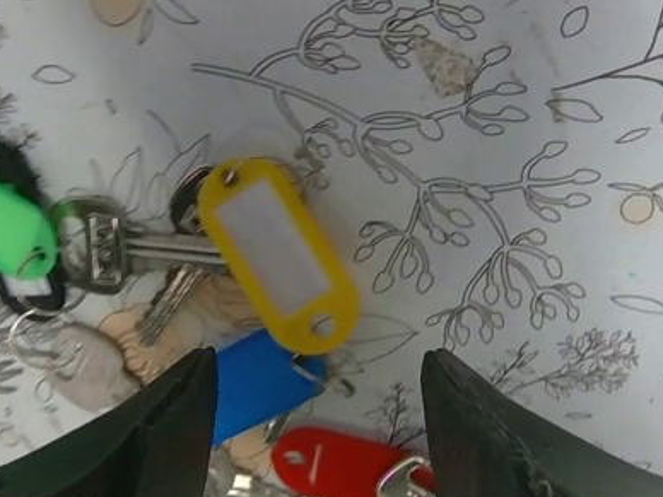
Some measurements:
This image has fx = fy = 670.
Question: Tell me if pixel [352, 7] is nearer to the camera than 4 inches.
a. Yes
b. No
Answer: b. No

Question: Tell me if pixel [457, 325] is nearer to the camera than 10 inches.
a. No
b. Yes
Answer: b. Yes

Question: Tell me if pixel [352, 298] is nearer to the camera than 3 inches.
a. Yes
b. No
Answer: b. No

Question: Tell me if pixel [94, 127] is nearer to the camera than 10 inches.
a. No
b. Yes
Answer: b. Yes

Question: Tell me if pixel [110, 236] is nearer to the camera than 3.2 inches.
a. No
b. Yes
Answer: a. No

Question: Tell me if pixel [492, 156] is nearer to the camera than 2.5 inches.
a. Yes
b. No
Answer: b. No

